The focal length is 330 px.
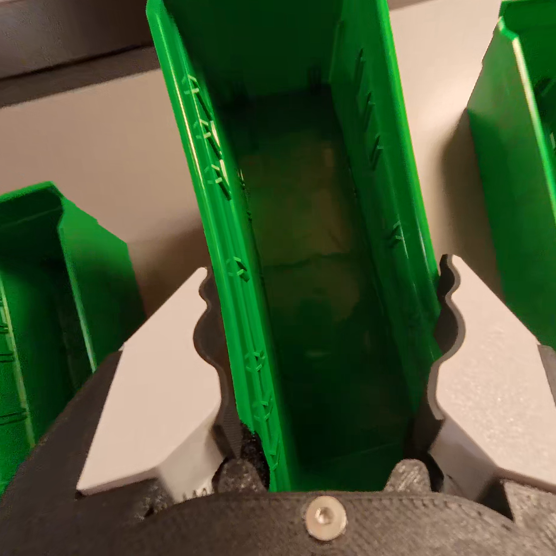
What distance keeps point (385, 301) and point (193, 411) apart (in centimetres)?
16.2

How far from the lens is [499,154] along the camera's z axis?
268mm

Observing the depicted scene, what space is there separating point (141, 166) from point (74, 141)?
7.8cm

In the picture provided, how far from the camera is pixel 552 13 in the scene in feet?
0.79

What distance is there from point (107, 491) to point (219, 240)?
99 millimetres

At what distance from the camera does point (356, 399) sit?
0.22 meters

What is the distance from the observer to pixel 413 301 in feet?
0.50

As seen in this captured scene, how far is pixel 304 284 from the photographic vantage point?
22.9 cm

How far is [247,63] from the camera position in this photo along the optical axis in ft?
0.73

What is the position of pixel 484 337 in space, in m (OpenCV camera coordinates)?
(0.055, 0.016, 0.081)

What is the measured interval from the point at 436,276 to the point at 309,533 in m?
0.11

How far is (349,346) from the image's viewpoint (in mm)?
221

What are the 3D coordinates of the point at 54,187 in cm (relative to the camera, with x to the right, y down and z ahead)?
(-15.1, -6.2, 26.2)

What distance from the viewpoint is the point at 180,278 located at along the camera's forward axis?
13.53 inches

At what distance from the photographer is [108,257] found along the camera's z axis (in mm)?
310

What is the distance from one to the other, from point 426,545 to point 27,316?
0.36m

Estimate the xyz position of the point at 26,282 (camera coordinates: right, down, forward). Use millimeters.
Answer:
(-218, 6, 334)

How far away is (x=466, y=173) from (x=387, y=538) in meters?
0.35
